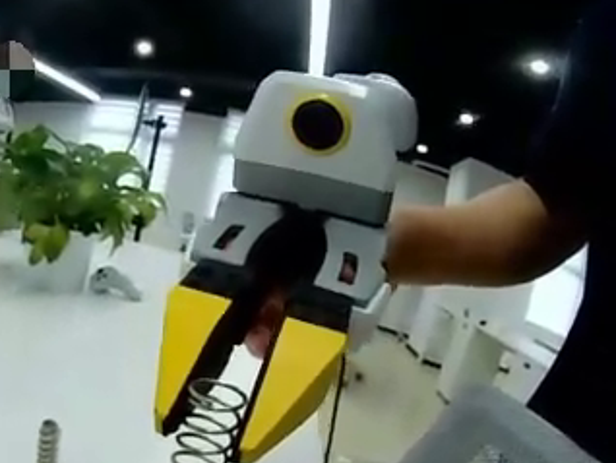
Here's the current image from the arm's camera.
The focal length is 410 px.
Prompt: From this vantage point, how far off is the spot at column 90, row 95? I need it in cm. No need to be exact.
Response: 459 centimetres

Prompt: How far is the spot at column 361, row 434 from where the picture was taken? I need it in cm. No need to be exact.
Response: 254 centimetres

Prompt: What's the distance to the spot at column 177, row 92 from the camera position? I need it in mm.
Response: 4789 millimetres

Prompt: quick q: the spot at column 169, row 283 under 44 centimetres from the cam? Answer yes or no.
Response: No

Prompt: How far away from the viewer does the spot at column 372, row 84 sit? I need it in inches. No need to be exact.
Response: 8 inches

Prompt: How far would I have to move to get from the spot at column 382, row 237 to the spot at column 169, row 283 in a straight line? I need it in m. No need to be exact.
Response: 0.97 metres

